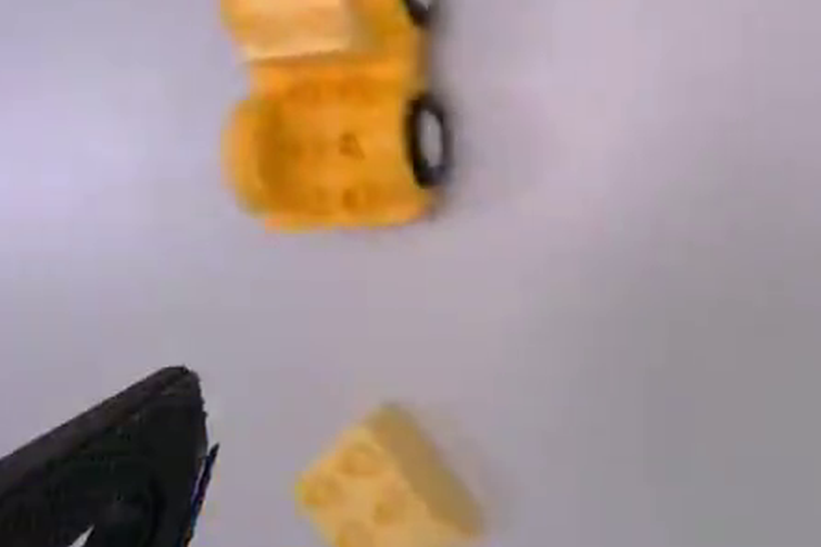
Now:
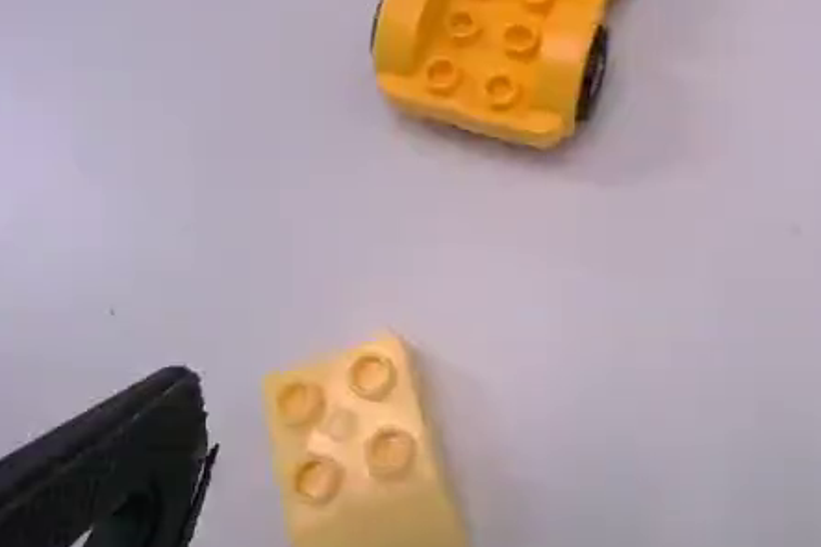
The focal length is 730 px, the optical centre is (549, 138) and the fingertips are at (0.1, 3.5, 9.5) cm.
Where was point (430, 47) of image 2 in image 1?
[284, 182]
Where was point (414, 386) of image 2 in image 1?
[391, 456]
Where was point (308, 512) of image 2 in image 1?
out of view
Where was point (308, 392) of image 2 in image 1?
[325, 485]
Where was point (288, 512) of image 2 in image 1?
out of view
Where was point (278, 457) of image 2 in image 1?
[323, 533]
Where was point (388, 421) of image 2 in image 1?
[381, 486]
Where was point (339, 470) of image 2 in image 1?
[362, 528]
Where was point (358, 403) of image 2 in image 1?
[358, 481]
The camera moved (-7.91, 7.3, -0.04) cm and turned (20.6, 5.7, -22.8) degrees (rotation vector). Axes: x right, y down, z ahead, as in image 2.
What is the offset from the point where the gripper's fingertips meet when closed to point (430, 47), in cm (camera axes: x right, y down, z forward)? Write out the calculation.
Match in image 1: (284, 182)
Lens distortion: small
Corrected for the turn = (284, 182) rotated by (-20.6, -5.7, 22.8) degrees = (128, 325)
Shift in x = 128 - 430 = -302 px
Pixels from centre = 128 - 549 = -421 px
Depth = (focal length · move right - pixels from centre · move ahead) / shift = (730 · (-7.91) - (-421) · (-0.04)) / (-302) = (-5774.3 - 16.84) / (-302) = -5791.14 / (-302) = 19.2 cm
Right of the camera = (x - centre x) · depth / focal length = (430 - 549) · 19.2 / 730 = -3.1 cm
Down from the camera = (y - centre y) · depth / focal length = (47 - 138) · 19.2 / 730 = -2.4 cm
Offset = (right, down, depth) - fingertips = (-3.1, -2.4, 19.2) - (0.1, 3.5, 9.5) = (-3.2, -5.9, 9.7) cm
Is that point where the fingertips would close? no
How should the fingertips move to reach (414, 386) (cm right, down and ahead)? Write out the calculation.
Match in image 1: (391, 456)
Lens distortion: small
Corrected for the turn = (391, 456) rotated by (-20.6, -5.7, 22.8) degrees = (55, 718)
Shift in x = 55 - 414 = -359 px
Pixels from centre = 55 - 549 = -494 px
Depth = (focal length · move right - pixels from centre · move ahead) / shift = (730 · (-7.91) - (-494) · (-0.04)) / (-359) = (-5774.3 - 19.76) / (-359) = -5794.06 / (-359) = 16.1 cm
Right of the camera = (x - centre x) · depth / focal length = (414 - 549) · 16.1 / 730 = -3.0 cm
Down from the camera = (y - centre y) · depth / focal length = (386 - 138) · 16.1 / 730 = 5.5 cm
Offset = (right, down, depth) - fingertips = (-3.0, 5.5, 16.1) - (0.1, 3.5, 9.5) = (-3.1, 2.0, 6.6) cm
Is that point where the fingertips would close? no
